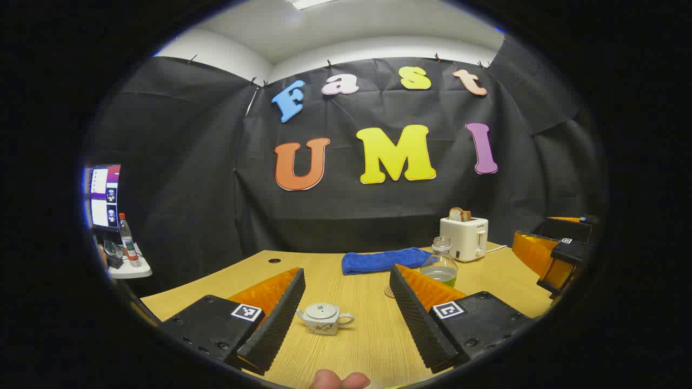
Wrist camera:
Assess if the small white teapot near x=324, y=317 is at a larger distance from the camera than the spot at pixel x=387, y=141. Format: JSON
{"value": false}
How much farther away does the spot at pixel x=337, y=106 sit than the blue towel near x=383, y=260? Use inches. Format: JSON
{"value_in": 10.0}
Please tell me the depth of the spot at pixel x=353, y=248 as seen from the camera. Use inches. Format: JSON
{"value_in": 28.8}
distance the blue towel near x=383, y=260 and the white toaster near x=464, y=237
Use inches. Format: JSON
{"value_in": 11.2}
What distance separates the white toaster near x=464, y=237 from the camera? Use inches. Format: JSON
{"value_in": 17.0}
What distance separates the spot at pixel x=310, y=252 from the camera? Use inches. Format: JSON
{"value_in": 30.3}
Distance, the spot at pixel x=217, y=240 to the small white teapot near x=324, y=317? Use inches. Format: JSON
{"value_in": 32.1}
